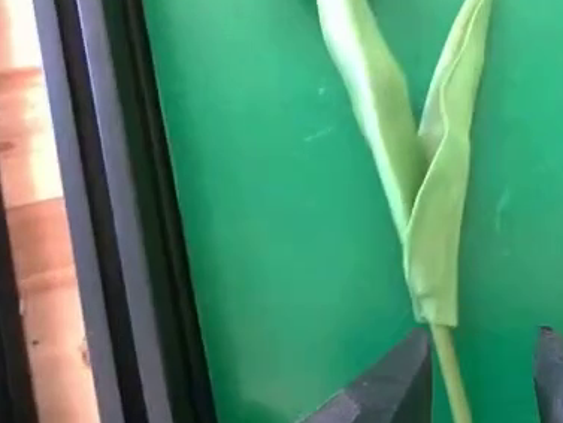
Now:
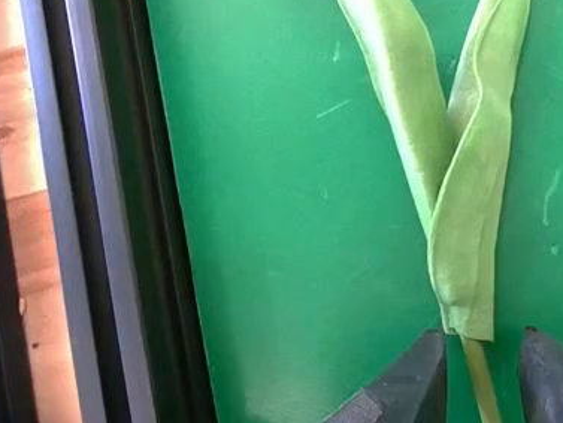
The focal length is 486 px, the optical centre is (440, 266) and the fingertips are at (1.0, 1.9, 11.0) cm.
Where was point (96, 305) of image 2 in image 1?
[110, 304]
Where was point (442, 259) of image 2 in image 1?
[416, 259]
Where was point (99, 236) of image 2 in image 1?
[113, 241]
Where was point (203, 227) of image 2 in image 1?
[202, 234]
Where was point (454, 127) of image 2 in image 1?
[425, 151]
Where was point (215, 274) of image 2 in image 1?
[212, 276]
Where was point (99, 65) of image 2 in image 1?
[114, 87]
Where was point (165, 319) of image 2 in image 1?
[171, 315]
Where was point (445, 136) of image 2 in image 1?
[416, 159]
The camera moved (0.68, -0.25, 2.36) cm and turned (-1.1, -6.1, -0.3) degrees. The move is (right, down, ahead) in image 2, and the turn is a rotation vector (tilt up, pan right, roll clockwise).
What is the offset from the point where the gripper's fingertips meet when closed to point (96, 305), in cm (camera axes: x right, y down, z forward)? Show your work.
Same point in image 1: (110, 304)
Lens distortion: small
Without the rotation = (110, 304) rotated by (1.1, 6.1, 0.3) degrees = (181, 291)
Parallax in x = 181 - 96 = 85 px
Pixels from centre = 181 - 440 = -259 px
Depth = (focal length * move right - pixels from centre * move ahead) / parallax = (486 * 0.68 - (-259) * 2.36) / 85 = (330.48 - (-611.24)) / 85 = 941.72 / 85 = 11.1 cm
Right of the camera = (x - centre x) * depth / focal length = (96 - 440) * 11.1 / 486 = -7.9 cm
Down from the camera = (y - centre y) * depth / focal length = (305 - 266) * 11.1 / 486 = 0.9 cm
Offset = (right, down, depth) - fingertips = (-7.9, 0.9, 11.1) - (1.0, 1.9, 11.0) = (-8.9, -1.0, 0.1) cm
Between the fingers? no
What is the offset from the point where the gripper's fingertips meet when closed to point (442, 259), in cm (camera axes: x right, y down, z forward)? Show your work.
Same point in image 1: (416, 259)
Lens distortion: small
Without the rotation = (416, 259) rotated by (1.1, 6.1, 0.3) degrees = (468, 250)
Parallax in x = 468 - 442 = 26 px
Pixels from centre = 468 - 440 = 28 px
Depth = (focal length * move right - pixels from centre * move ahead) / parallax = (486 * 0.68 - 28 * 2.36) / 26 = (330.48 - 66.08) / 26 = 264.4 / 26 = 10.2 cm
Right of the camera = (x - centre x) * depth / focal length = (442 - 440) * 10.2 / 486 = 0.0 cm
Down from the camera = (y - centre y) * depth / focal length = (259 - 266) * 10.2 / 486 = -0.1 cm
Offset = (right, down, depth) - fingertips = (0.0, -0.1, 10.2) - (1.0, 1.9, 11.0) = (-1.0, -2.0, -0.8) cm
Between the fingers? no
